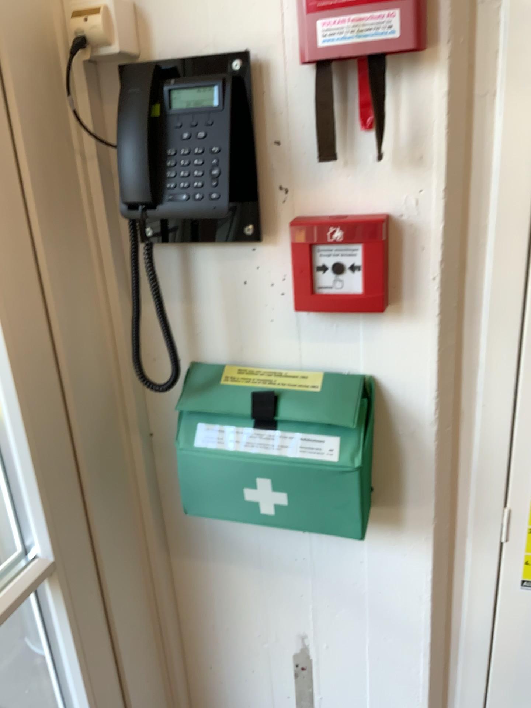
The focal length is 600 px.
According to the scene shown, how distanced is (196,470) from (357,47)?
2.12 feet

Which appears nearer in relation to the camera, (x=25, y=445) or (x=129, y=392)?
(x=25, y=445)

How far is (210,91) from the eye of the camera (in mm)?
786

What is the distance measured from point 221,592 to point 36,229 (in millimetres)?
776

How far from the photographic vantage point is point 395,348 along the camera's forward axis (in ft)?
2.94

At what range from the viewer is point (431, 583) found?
1.03 metres

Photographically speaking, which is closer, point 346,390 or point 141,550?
point 346,390

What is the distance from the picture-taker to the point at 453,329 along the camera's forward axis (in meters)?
0.89

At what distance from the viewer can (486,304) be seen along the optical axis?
2.86ft

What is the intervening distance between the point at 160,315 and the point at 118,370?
15 centimetres

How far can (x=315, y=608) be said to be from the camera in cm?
112

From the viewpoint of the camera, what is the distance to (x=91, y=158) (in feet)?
2.91

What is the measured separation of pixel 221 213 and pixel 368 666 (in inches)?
35.4

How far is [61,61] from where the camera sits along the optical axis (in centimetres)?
83

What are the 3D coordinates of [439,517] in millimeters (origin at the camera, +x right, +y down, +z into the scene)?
(293, 286, 997)

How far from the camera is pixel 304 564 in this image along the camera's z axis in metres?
1.09

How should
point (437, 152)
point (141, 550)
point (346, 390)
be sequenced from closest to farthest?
point (437, 152) < point (346, 390) < point (141, 550)

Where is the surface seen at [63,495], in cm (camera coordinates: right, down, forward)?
(-31, 23, 92)

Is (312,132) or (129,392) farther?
(129,392)

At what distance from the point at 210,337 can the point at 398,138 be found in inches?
16.4

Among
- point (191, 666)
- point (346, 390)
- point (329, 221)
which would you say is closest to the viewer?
point (329, 221)

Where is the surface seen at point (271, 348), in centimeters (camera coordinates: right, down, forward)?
(1, 0, 95)

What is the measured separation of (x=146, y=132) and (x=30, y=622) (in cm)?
126
